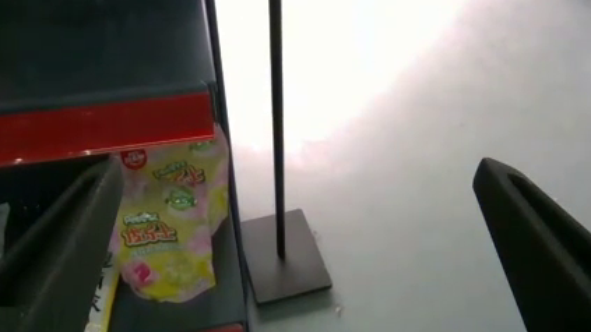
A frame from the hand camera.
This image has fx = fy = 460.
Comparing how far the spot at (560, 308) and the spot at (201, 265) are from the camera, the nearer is the spot at (560, 308).
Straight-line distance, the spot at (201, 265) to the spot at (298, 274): 26.1 inches.
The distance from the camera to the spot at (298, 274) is 50.3 inches.
